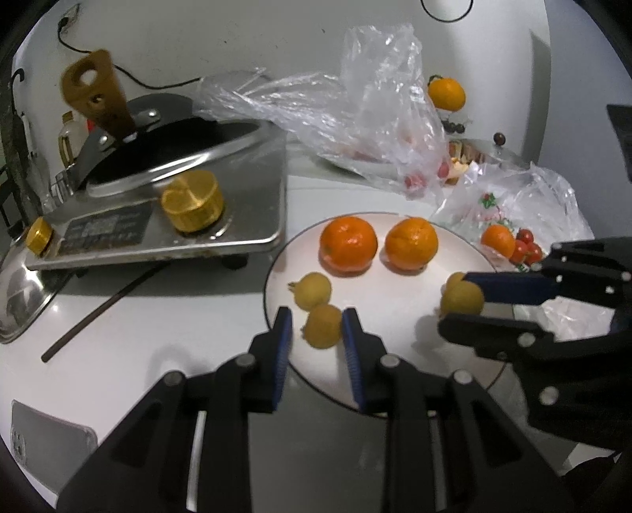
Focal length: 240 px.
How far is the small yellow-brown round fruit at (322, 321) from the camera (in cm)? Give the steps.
True size ≈ 2.6 cm
Edge pixels: (322, 304), (322, 349)
Size in pixels = 349 − 304 = 45 px
Distance = focal length × true size ÷ size in pixels = 240 × 2.6 ÷ 45 = 13.9 cm
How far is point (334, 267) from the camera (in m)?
0.179
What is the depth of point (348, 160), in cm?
32.7
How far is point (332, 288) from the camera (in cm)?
18.1
